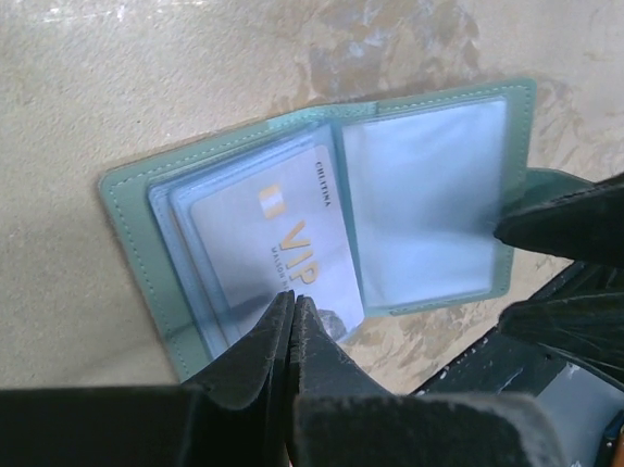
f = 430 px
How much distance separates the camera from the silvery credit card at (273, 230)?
15.1 cm
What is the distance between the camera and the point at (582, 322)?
12.3 cm
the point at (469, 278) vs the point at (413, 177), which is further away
The point at (469, 278)
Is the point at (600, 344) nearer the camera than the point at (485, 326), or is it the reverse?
The point at (600, 344)
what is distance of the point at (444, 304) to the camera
20.1 cm
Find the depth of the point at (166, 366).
15.6 cm
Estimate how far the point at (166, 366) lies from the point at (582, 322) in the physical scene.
13.9 cm
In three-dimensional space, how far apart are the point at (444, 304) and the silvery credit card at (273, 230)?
9.8 cm
